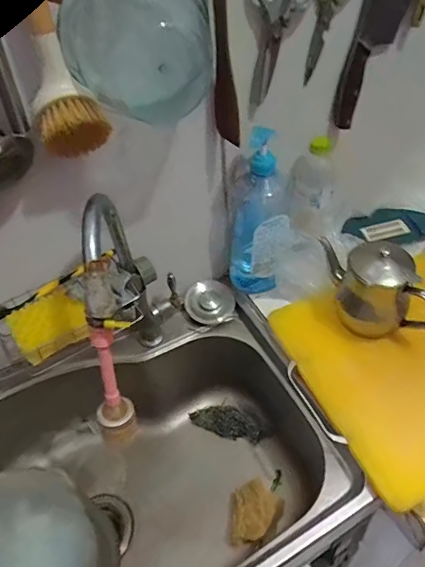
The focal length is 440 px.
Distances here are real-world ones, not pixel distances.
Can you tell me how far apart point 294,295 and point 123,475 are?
1.350ft

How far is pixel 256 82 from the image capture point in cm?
58.8

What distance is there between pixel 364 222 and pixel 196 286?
0.36 metres

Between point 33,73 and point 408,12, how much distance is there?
1.713 feet

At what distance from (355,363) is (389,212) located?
13.53 inches

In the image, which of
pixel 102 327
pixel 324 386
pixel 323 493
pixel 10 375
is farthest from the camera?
pixel 10 375

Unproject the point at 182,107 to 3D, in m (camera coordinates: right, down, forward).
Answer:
(-0.037, -0.227, 0.572)

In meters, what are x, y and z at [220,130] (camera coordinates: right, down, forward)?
(0.012, -0.208, 0.601)

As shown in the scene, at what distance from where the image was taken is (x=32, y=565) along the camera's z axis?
498mm

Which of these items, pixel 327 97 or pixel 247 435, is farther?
pixel 247 435

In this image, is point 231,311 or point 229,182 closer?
point 229,182

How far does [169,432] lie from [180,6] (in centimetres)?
64.3

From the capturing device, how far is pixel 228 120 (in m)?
0.57

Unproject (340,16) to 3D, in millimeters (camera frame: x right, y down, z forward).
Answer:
(173, -359, 577)

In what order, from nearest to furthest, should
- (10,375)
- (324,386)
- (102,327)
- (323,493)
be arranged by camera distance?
(102,327), (323,493), (324,386), (10,375)

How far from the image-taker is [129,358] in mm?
752

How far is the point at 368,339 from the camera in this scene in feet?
2.10

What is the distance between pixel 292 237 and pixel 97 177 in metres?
0.29

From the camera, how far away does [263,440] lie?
75.4cm

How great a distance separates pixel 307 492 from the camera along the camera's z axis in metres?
0.68

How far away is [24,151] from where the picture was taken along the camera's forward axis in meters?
0.49

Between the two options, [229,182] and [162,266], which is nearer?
[229,182]

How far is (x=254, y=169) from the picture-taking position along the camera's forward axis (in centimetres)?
63.1
